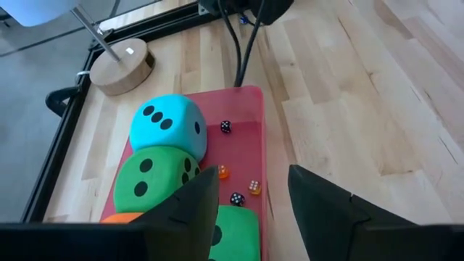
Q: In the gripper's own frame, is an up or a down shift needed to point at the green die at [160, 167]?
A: For pointing at the green die at [160, 167], the required vertical shift in the gripper's frame is down.
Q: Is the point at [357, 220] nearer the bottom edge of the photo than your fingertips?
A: Yes.
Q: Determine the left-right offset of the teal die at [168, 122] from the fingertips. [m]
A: The horizontal offset in the image from the tool tip to the teal die at [168, 122] is 0.092 m to the left.
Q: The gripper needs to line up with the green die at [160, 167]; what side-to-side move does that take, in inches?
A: Seen from the wrist camera, the green die at [160, 167] is offset from the fingertips by 3.6 in to the left.
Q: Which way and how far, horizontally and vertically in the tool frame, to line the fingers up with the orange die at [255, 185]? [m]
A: The sideways and vertical offset from the gripper's axis to the orange die at [255, 185] is 0.017 m to the right and 0.109 m down.
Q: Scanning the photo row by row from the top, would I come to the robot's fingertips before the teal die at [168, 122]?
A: No.
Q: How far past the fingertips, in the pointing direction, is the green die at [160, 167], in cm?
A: The axial distance from the jaws to the green die at [160, 167] is 13.3 cm.
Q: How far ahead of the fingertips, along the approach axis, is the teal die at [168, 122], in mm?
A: Ignoring sideways offset, the teal die at [168, 122] is ahead of the fingertips along the tool axis by 181 mm.
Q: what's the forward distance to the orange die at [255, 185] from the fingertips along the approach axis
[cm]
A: To be level with the orange die at [255, 185], the gripper must still advance 16.1 cm.
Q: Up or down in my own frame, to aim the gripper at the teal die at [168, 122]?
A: To aim directly at the teal die at [168, 122], the end effector must shift, in its own frame, down.
